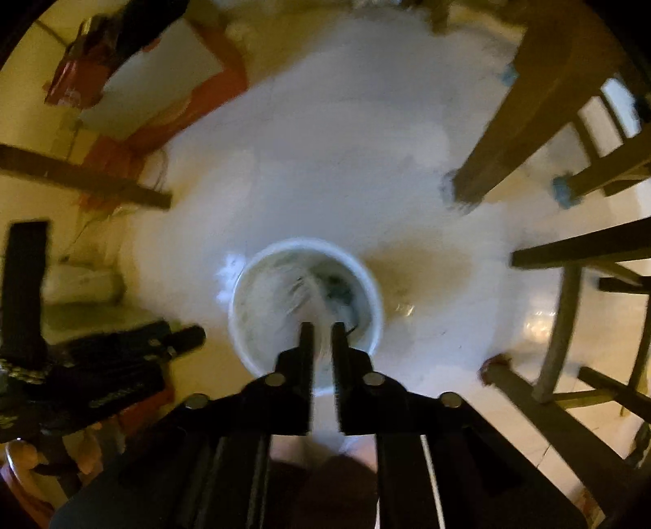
Quick one: depth of pixel x=376, y=263?
A. 0.417 m B. 0.903 m
-> A
Does pixel x=207, y=337 fall at a range of less than 0.25 m from the camera?
A. Yes B. No
-> B
Would you say pixel x=112, y=193 or pixel x=371, y=285 is farther from the camera?
A. pixel x=371, y=285 B. pixel x=112, y=193
-> B
Find which of pixel x=301, y=162 and pixel x=168, y=206 lies farther from the camera.
A. pixel x=168, y=206 B. pixel x=301, y=162
-> A
Q: distance between pixel x=135, y=143 and pixel x=112, y=193?
A. 0.626 m B. 0.244 m C. 0.391 m D. 0.152 m
-> B
What's the length of the vector from pixel x=371, y=285 to pixel x=376, y=263?
A. 0.725 m B. 0.087 m C. 0.358 m D. 0.177 m
-> D
Is pixel x=135, y=143 less than 0.37 m away from where the picture was taken?
A. No B. Yes
-> A
